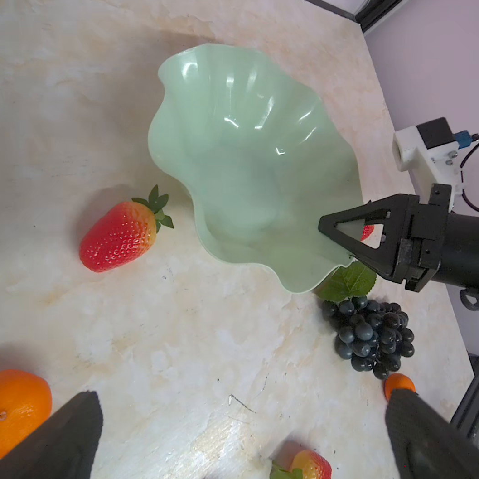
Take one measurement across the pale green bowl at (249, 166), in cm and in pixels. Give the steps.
Real size ≈ 22.7 cm
Edge pixels: (190, 48), (324, 276)
Apparent size = sqrt((324 - 190)^2 + (276 - 48)^2) = 264 px
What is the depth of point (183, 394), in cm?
25.5
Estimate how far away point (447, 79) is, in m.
0.600
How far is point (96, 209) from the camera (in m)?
0.246
